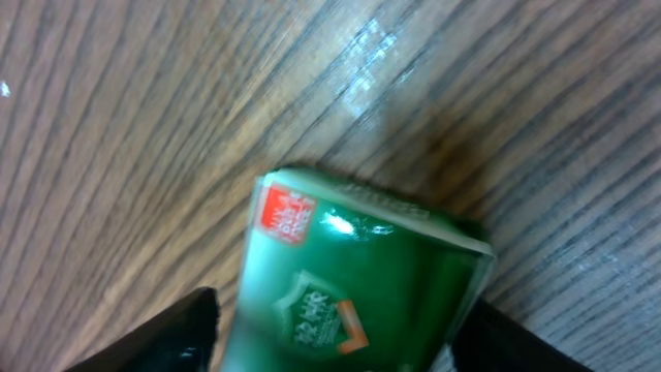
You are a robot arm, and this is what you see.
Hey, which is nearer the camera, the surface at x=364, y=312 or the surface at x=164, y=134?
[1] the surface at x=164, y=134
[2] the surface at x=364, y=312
[2]
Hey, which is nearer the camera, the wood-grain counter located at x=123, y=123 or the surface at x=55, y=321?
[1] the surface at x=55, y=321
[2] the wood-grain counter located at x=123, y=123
[2]
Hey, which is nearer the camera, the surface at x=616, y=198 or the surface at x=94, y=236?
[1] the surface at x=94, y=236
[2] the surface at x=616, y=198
[2]
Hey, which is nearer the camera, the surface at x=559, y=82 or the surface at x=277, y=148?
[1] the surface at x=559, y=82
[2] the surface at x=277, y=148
[1]
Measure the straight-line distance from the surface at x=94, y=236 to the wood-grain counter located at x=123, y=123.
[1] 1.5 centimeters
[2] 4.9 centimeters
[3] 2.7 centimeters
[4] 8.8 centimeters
[2]
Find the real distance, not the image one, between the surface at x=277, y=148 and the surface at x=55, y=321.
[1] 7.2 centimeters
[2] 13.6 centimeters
[2]
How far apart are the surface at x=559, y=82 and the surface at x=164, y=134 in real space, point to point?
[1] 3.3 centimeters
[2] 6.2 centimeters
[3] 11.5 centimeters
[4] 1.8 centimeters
[3]
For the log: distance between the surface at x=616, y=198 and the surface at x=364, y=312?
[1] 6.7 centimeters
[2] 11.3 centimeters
[1]
